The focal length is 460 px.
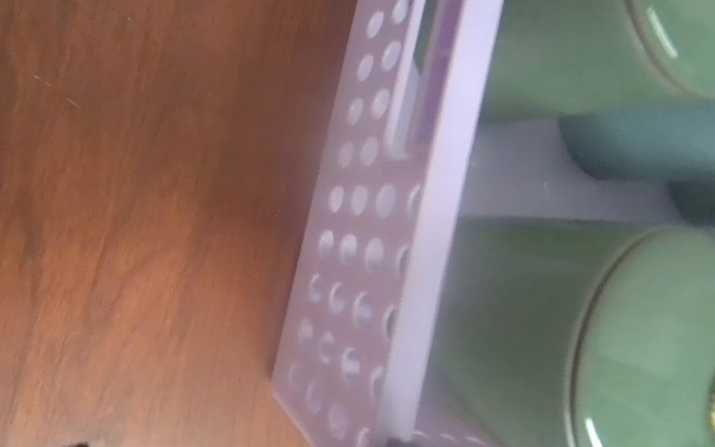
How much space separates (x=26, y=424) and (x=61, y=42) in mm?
118

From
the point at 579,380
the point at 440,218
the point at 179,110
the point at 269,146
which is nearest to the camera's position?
the point at 440,218

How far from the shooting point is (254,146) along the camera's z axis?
0.167 meters

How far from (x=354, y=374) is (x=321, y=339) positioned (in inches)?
0.99

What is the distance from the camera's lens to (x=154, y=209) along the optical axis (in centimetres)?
14.8

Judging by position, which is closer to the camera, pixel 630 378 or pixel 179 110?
pixel 630 378

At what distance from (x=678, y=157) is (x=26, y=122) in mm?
226

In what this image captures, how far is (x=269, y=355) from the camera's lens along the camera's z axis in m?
0.178

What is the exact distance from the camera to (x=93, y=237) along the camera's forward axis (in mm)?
138

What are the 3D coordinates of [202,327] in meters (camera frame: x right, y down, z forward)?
(-0.058, 0.036, 0.162)

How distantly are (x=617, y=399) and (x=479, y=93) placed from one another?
0.076 m

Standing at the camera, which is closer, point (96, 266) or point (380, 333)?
point (380, 333)

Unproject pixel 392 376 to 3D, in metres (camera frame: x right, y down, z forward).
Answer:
(0.006, 0.029, 0.100)

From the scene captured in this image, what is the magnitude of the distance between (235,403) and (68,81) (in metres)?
0.125

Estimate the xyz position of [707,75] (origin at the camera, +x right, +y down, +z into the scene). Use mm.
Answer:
(85, -36, 141)

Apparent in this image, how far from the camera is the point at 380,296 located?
0.115m

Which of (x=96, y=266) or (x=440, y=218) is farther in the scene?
(x=96, y=266)

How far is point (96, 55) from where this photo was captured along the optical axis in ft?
0.438

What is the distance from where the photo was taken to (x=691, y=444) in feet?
0.439

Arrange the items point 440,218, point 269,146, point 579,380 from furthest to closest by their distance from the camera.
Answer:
1. point 269,146
2. point 579,380
3. point 440,218

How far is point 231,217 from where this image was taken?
0.165 m

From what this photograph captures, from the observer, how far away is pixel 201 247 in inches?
6.26

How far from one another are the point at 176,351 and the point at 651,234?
14.4 centimetres
